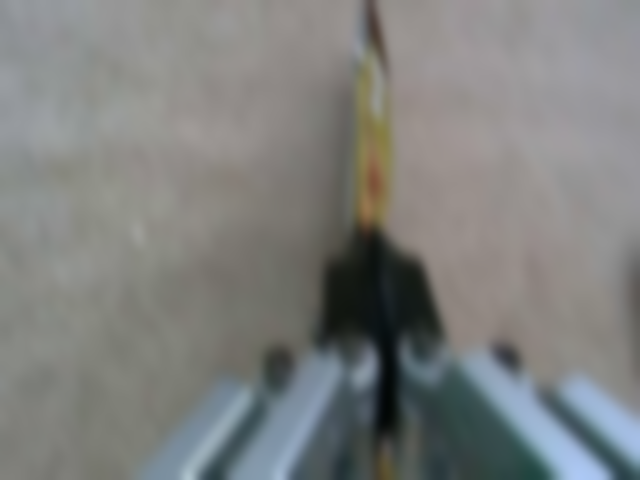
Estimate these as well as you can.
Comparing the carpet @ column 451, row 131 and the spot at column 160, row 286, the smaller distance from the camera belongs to the spot at column 160, row 286.
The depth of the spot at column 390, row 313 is 10.4 centimetres.
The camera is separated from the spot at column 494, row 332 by 21.9 centimetres.
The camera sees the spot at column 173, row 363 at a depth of 17.9 centimetres.
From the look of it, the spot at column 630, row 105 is 33.1 centimetres from the camera.
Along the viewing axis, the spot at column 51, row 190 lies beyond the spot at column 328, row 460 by 12.1 centimetres.
